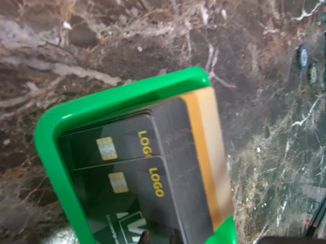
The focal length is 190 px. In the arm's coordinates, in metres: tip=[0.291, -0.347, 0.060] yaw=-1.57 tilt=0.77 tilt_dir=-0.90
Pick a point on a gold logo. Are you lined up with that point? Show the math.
Gold logo: at (143, 139)
Spot straight below the gripper: (152, 238)
Error right in the image ≈ -0.009 m
Error up in the image ≈ 0.048 m
Image right, in the arm's axes = (cos(yaw), sin(yaw)) = (cos(-1.57), sin(-1.57)) = (0.001, -1.000)
Image up, in the arm's axes = (-sin(yaw), cos(yaw)) = (1.000, 0.001)
Move = error right * image right + error up * image up = -0.009 * (0.001, -1.000) + 0.048 * (1.000, 0.001) = (0.048, 0.009) m
Goal = tip + move = (0.291, -0.347) + (0.048, 0.009) = (0.339, -0.338) m
Distance to move = sqrt(0.048^2 + 0.009^2) = 0.049 m
Lined up (within 0.02 m)? 0.049 >= 0.02, so no
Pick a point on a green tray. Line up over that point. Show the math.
Green tray: at (128, 89)
Spot straight below the gripper: (152, 238)
Error right in the image ≈ -0.017 m
Error up in the image ≈ 0.069 m
Image right, in the arm's axes = (cos(yaw), sin(yaw)) = (cos(-1.57), sin(-1.57)) = (0.001, -1.000)
Image up, in the arm's axes = (-sin(yaw), cos(yaw)) = (1.000, 0.001)
Move = error right * image right + error up * image up = -0.017 * (0.001, -1.000) + 0.069 * (1.000, 0.001) = (0.069, 0.017) m
Goal = tip + move = (0.291, -0.347) + (0.069, 0.017) = (0.360, -0.330) m
Distance to move = sqrt(0.069^2 + 0.017^2) = 0.071 m
Lined up before moving (within 0.02 m)? 0.071 >= 0.02, so no
